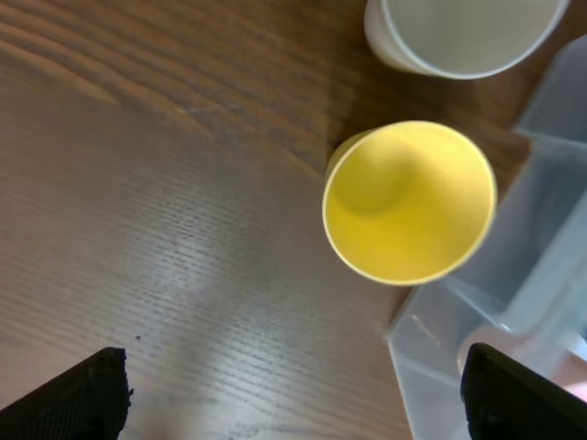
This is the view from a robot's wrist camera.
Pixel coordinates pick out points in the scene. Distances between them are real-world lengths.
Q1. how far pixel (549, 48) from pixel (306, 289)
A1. 21.6 cm

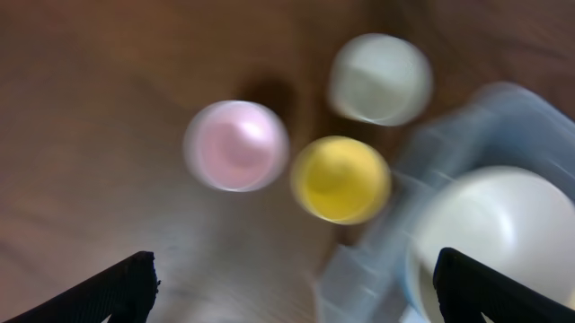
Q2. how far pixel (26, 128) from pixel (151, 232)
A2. 17.4 cm

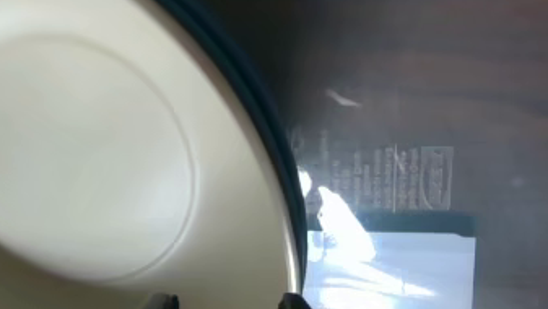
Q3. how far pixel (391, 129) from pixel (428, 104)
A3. 1.5 cm

